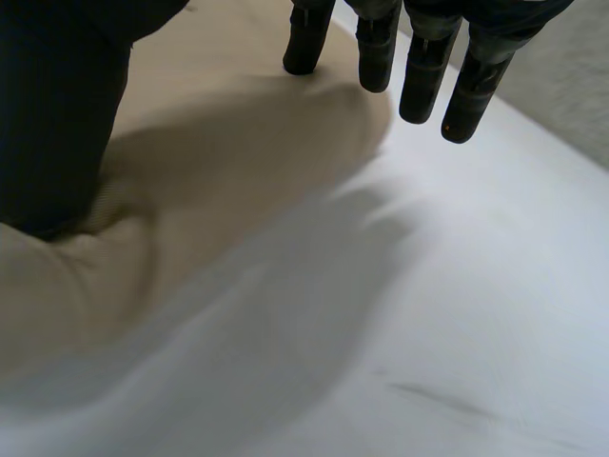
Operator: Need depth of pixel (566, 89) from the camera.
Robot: Around 19.3in
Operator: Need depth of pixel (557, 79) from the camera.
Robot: Around 19.5in
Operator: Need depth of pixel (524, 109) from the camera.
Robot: Around 20.8in
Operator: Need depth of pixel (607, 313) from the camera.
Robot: Around 10.1in
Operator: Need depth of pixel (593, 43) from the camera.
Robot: Around 18.1in
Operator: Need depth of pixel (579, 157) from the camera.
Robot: Around 18.7in
